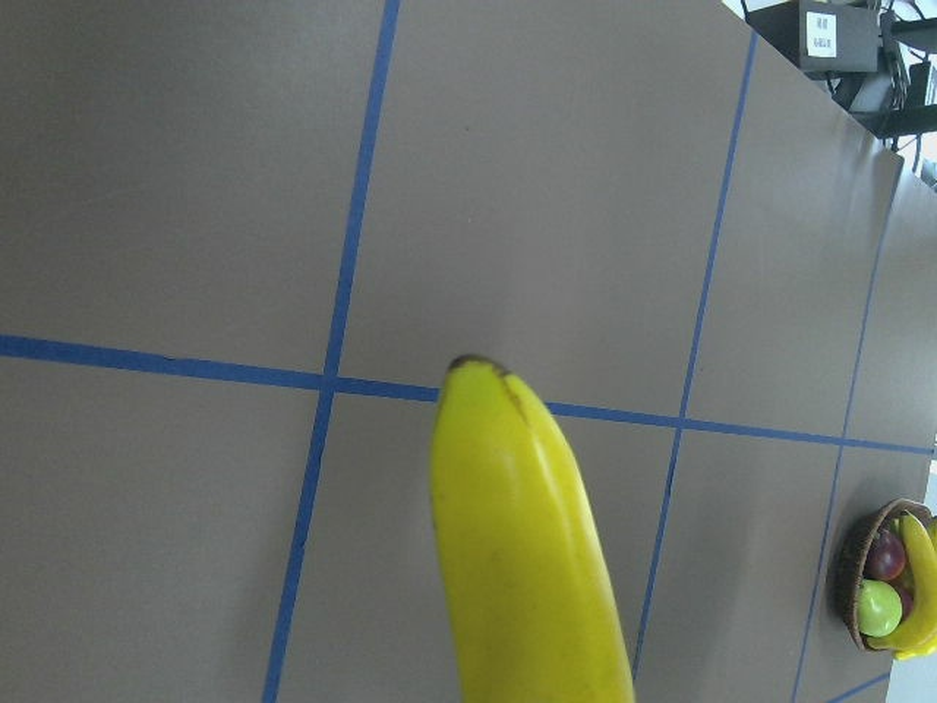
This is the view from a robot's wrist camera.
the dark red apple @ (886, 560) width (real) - 5.1cm
